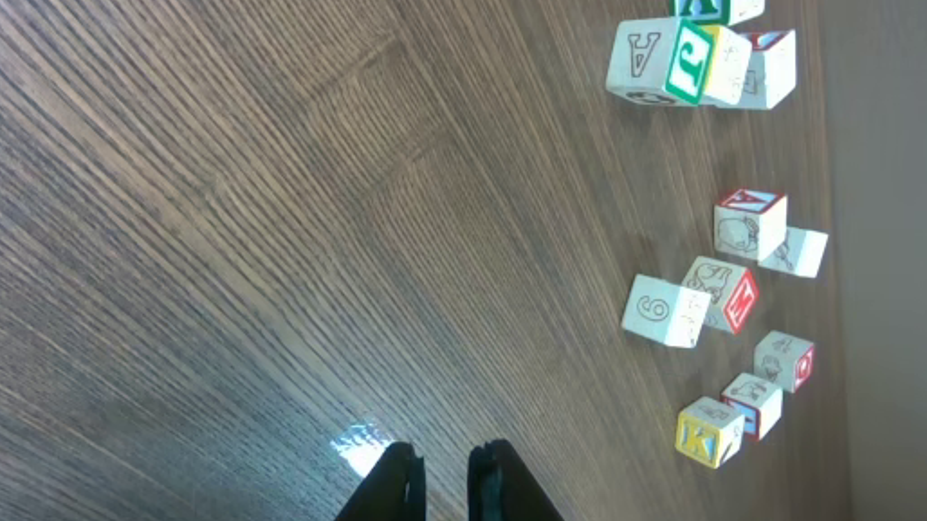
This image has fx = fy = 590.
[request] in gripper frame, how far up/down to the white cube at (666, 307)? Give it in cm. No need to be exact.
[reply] 7 cm down
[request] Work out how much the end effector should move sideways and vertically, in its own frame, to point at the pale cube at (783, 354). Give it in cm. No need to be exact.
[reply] 24 cm right; 17 cm down
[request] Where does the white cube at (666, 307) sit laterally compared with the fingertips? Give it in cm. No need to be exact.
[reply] 11 cm right
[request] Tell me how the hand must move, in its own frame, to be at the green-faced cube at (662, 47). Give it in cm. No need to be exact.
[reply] 9 cm right; 5 cm up; 18 cm forward
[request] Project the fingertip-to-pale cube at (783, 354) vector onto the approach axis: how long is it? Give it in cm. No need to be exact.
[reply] 28 cm
